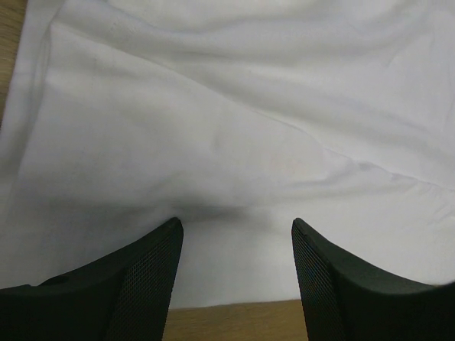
Fingertips to the white cloth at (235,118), what's the distance? No need to be exact. Use a full sentence. Answer: The distance from the fingertips to the white cloth is 6 centimeters.
